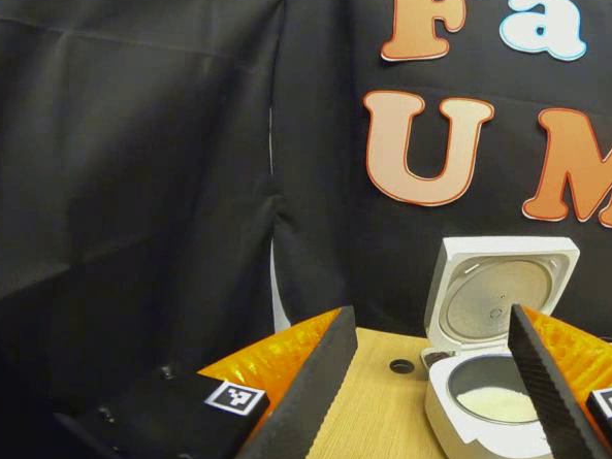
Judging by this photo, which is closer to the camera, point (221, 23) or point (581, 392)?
point (581, 392)

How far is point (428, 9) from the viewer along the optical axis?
0.65 m

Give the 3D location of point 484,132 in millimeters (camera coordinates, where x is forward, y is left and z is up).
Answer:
(670, -419, 264)

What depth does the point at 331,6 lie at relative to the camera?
0.79 m

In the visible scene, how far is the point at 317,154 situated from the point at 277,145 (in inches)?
5.15

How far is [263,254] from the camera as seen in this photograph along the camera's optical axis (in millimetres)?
1027

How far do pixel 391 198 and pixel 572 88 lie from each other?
589mm

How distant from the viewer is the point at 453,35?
2.101 feet

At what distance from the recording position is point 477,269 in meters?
0.42

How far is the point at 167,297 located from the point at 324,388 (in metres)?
0.68

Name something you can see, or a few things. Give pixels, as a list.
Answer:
- white rice cooker (494, 432)

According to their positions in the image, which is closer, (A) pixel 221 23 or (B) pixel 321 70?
(A) pixel 221 23

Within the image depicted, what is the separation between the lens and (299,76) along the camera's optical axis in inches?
34.51

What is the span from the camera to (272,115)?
0.94m

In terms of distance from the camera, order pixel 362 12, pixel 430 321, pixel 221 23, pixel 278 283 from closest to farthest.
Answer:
pixel 430 321 < pixel 221 23 < pixel 362 12 < pixel 278 283

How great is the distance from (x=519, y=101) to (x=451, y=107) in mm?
175

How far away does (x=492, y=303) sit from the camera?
1.510ft

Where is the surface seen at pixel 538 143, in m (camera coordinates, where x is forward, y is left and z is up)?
(0.608, -0.538, 0.224)
